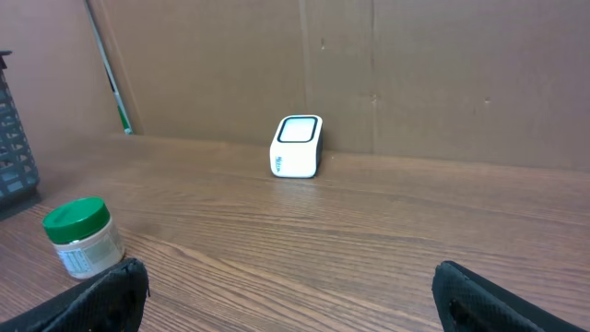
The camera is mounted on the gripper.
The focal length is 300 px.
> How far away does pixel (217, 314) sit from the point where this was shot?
around 30.7 cm
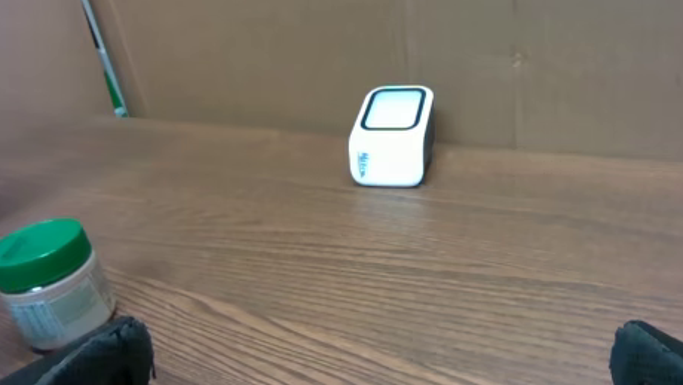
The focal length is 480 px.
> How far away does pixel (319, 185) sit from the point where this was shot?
around 60.1 cm
